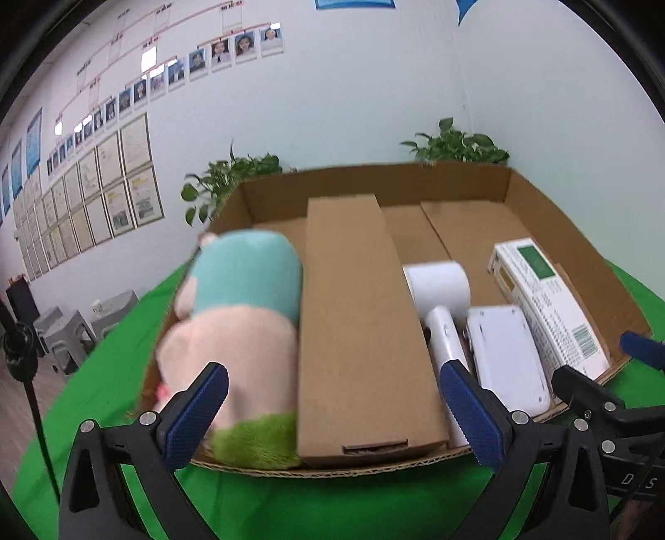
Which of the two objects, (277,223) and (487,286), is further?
(277,223)

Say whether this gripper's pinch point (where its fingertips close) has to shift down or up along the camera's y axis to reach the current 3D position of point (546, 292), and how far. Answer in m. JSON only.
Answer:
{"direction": "up", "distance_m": 0.028}

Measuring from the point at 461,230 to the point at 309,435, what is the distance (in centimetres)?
28.3

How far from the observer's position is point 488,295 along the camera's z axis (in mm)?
213

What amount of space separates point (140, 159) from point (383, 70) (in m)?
1.34

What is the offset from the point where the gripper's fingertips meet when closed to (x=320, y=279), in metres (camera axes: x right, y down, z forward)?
(-0.009, -0.038, 0.038)

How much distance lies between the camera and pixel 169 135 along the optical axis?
939 mm

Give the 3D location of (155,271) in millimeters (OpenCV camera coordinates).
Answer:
(-1084, -84, 1268)

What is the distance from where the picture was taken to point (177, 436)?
2.30 inches

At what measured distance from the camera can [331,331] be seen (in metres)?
0.14

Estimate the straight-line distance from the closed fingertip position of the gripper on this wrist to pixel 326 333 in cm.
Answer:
1.3

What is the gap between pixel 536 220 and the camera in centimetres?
26.5

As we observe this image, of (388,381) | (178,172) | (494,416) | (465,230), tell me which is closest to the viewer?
(494,416)

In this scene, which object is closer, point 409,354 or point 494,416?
point 494,416

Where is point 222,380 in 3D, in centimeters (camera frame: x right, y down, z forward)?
(-5.0, 4.3, 10.1)

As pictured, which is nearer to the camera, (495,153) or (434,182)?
(434,182)

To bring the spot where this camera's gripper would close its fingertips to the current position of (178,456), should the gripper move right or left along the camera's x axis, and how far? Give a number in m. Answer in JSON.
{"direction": "left", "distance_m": 0.049}

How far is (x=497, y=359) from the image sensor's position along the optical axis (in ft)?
0.48

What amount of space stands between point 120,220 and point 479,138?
1.96 m

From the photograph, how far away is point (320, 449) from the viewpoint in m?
0.10

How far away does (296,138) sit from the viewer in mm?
1005

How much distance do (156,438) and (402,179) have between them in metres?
0.35

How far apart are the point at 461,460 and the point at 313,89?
127.7 cm

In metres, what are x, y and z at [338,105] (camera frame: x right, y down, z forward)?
(0.021, -0.801, 0.936)

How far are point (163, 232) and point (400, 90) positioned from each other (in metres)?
1.42

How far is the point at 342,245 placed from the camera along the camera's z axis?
7.50 inches

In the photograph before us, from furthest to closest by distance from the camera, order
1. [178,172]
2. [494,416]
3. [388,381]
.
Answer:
[178,172]
[388,381]
[494,416]
